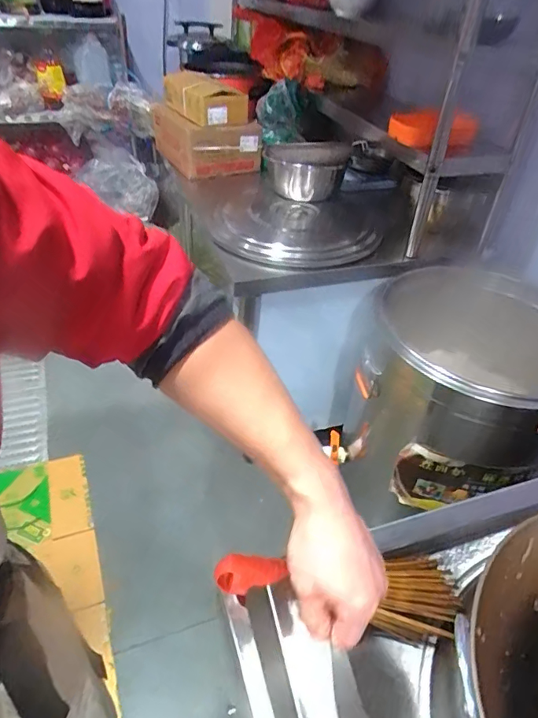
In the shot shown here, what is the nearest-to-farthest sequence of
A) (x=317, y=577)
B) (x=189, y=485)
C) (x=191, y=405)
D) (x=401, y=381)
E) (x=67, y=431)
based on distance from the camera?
1. (x=317, y=577)
2. (x=191, y=405)
3. (x=401, y=381)
4. (x=189, y=485)
5. (x=67, y=431)

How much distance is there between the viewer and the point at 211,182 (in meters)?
1.60

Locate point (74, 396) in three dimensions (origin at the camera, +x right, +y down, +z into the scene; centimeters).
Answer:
(-73.8, 14.2, 180.5)

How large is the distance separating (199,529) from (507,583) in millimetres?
1086

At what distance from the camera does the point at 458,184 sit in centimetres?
122.5

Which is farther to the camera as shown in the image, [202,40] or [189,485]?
[202,40]

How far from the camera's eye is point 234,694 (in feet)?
3.81

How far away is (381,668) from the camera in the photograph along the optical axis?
58.6 cm

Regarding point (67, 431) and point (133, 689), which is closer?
point (133, 689)

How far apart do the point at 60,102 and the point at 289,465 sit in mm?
2242

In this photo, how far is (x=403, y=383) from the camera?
1050 millimetres

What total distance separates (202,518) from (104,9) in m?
2.07

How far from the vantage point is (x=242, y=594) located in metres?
0.56

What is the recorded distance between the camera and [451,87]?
1.10 m

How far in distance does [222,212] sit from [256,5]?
3.732ft

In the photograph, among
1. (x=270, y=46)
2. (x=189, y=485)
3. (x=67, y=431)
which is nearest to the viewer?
(x=189, y=485)

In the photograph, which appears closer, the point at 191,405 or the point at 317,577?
the point at 317,577

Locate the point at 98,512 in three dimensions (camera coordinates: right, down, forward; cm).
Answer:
(-55.5, 50.1, 155.2)

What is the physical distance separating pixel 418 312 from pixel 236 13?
66.44 inches

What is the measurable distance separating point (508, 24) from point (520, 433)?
81.7 centimetres

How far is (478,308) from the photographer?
1234 millimetres

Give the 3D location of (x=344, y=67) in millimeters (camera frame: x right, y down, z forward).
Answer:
(245, -941, 1539)

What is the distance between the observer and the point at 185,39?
212.2cm
